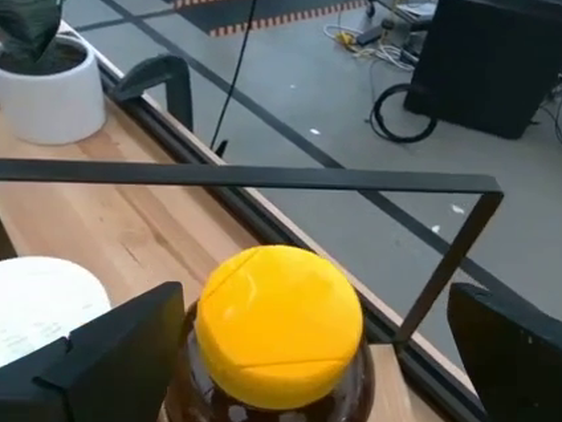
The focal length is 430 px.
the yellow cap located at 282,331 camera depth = 0.113 m
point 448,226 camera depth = 1.604 m
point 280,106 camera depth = 2.097 m
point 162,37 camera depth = 2.483 m
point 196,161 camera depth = 0.412 m
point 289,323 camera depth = 0.114 m
